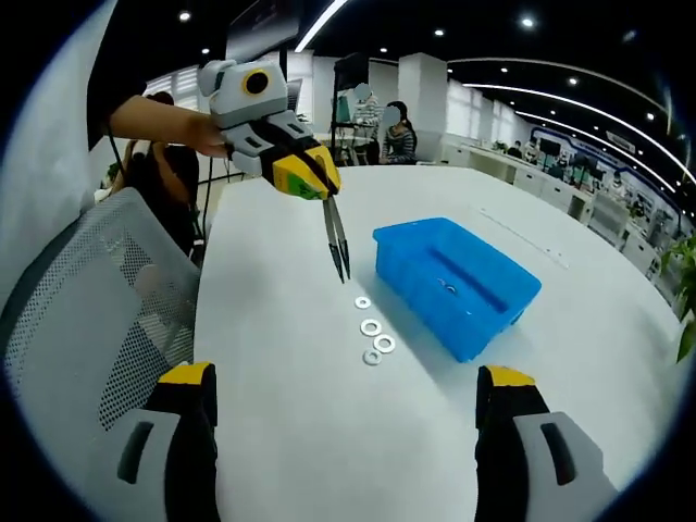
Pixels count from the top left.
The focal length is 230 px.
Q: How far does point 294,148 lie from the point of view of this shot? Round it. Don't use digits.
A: Eighteen centimetres
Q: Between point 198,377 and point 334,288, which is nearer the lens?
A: Point 198,377
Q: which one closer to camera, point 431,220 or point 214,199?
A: Point 431,220
